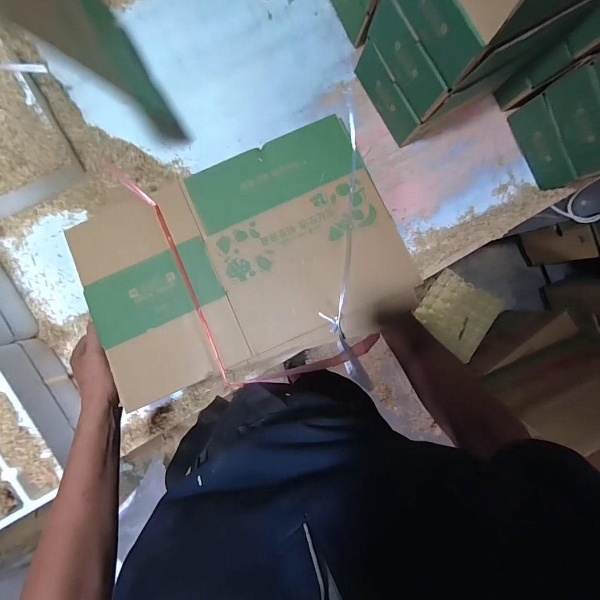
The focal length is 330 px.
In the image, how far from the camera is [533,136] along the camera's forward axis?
0.706m

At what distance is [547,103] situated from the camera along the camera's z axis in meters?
0.645

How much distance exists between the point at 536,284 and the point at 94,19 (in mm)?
1822

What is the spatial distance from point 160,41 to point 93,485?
0.767 meters

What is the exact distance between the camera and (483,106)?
72.8 cm

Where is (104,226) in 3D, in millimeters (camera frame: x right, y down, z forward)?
(-293, -110, 490)

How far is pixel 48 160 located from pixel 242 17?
0.475 m

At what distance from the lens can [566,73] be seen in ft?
1.962

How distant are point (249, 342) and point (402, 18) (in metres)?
0.559

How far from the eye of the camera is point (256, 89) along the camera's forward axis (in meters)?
0.676

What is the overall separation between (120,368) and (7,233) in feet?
1.335

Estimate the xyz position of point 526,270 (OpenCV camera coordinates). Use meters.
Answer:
(1.075, -0.142, 1.552)

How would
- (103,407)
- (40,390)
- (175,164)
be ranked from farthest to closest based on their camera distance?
(175,164) > (40,390) > (103,407)

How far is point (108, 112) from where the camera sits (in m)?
0.625

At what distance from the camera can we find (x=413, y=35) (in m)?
0.520

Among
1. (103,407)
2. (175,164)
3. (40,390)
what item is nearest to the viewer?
(103,407)

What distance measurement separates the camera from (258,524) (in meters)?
0.227

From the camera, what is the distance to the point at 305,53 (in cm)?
68.7

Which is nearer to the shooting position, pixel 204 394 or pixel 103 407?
pixel 103 407

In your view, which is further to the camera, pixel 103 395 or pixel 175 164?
pixel 175 164

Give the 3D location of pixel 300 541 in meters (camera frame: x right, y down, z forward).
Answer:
(0.001, 0.152, 0.207)

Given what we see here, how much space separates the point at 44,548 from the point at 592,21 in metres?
1.030

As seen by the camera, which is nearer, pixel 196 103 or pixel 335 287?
pixel 335 287
